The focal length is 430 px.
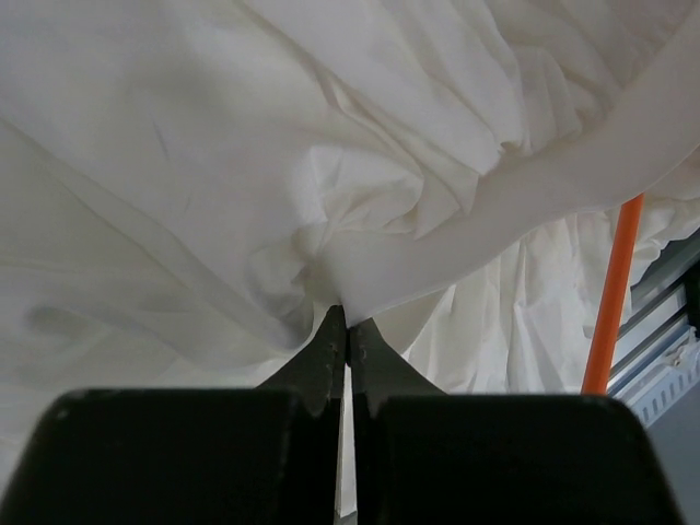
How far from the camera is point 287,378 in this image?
0.279 ft

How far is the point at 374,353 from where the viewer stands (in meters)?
0.099

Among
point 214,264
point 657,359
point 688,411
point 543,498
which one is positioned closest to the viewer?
point 543,498

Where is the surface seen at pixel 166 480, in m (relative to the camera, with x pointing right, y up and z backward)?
(-0.013, -0.015, -0.030)

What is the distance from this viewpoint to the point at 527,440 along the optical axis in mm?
31

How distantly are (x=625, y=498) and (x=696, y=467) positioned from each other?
53.5 cm

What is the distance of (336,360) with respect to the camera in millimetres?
97

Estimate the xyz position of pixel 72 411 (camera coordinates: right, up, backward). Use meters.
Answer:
(-0.022, -0.012, -0.033)

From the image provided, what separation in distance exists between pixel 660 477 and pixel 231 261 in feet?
0.443

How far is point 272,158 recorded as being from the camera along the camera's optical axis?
15.0cm

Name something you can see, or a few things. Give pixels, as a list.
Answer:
- orange bar (609, 295)

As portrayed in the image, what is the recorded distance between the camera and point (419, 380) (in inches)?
3.28

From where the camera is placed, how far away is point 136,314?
0.466ft

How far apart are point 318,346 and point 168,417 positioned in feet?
0.239

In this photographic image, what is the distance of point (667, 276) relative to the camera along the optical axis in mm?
324

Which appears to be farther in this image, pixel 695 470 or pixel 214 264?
pixel 695 470

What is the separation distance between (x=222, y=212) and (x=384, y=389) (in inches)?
3.66

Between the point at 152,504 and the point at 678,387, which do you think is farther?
the point at 678,387
